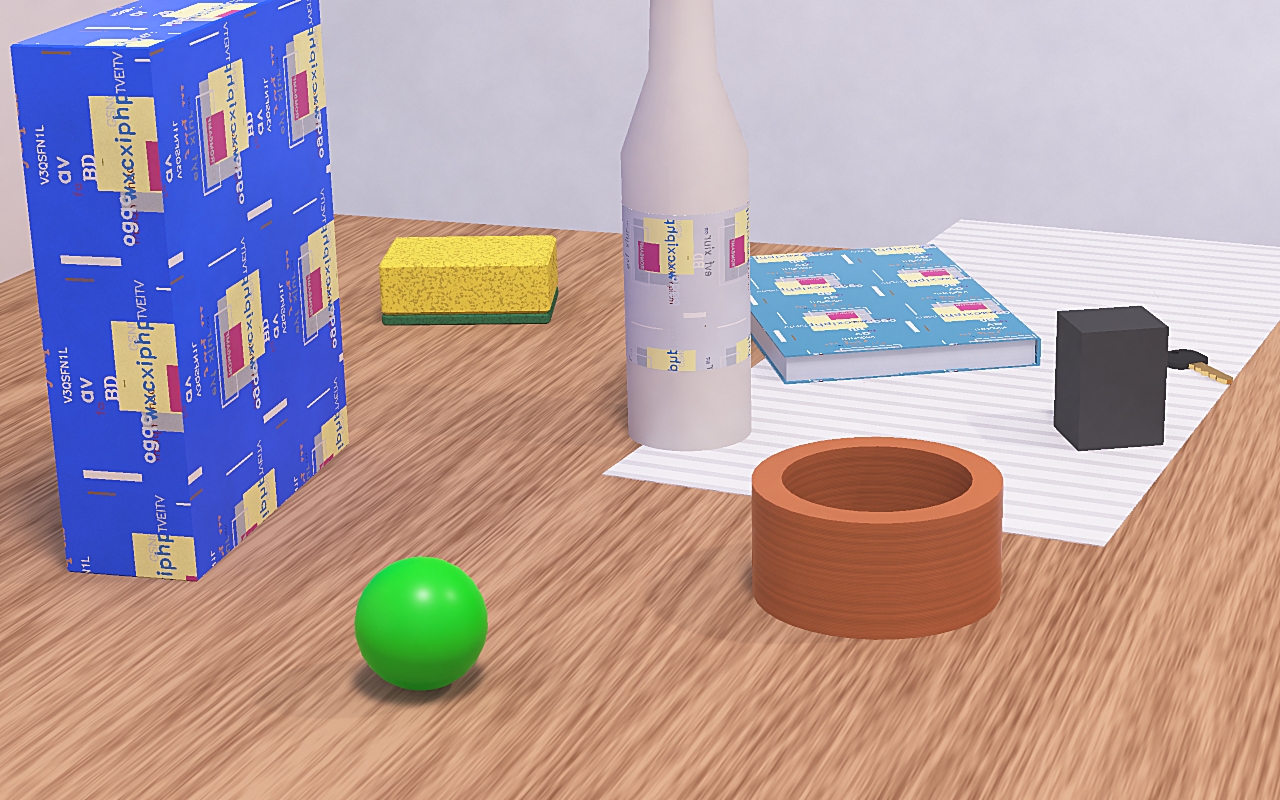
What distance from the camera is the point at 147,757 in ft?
2.714

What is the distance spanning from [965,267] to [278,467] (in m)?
0.522

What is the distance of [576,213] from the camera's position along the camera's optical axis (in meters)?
1.801

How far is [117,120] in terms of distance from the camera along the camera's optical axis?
3.024 feet

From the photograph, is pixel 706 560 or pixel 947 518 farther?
pixel 706 560

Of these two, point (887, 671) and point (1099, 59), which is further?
point (1099, 59)

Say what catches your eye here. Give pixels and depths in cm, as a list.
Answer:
- block (1110, 378): 109.4 cm
- book (879, 316): 126.9 cm

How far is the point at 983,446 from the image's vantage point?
1113mm

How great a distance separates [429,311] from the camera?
4.359ft

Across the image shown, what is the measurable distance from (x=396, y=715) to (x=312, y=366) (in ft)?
0.904

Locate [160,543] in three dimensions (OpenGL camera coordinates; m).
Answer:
(-0.199, -0.060, -0.977)

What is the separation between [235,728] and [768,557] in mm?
218

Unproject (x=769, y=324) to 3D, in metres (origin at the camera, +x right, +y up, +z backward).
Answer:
(0.069, 0.040, -1.260)

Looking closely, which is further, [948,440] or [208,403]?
[948,440]

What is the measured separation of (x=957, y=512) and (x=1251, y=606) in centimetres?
12.9

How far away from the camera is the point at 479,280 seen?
1321mm

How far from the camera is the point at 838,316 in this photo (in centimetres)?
127.1

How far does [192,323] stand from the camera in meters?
0.960
